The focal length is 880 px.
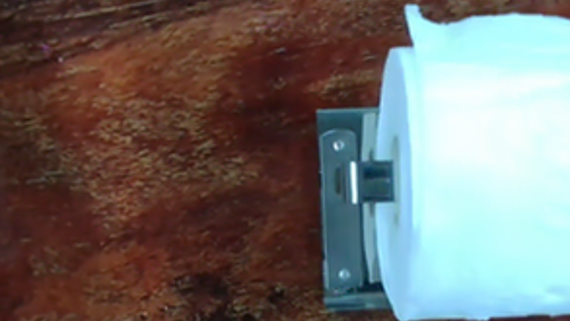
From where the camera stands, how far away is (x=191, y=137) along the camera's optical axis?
1.487 feet

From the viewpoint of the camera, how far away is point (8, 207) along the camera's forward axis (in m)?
0.45

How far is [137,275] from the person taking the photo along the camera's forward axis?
0.45 metres

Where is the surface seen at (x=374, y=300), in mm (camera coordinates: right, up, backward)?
(45, -70, -434)

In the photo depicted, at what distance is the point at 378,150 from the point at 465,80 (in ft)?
0.31

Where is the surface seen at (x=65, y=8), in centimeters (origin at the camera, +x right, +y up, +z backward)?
(-11.3, 7.8, -46.0)

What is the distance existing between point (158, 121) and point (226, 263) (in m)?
0.08

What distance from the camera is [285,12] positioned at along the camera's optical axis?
459 mm

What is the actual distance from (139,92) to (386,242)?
5.96 inches

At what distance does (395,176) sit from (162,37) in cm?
15.3

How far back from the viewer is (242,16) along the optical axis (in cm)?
45.9

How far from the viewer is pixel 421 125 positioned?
0.33 metres

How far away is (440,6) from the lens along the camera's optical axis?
459 mm

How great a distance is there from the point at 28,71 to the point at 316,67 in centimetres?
14.8

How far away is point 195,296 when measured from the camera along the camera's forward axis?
0.45 meters

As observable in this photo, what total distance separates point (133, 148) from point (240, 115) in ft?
0.19

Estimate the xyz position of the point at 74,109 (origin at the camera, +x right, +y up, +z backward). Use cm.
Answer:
(-10.8, 2.6, -45.5)

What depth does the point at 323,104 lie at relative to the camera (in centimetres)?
45.5
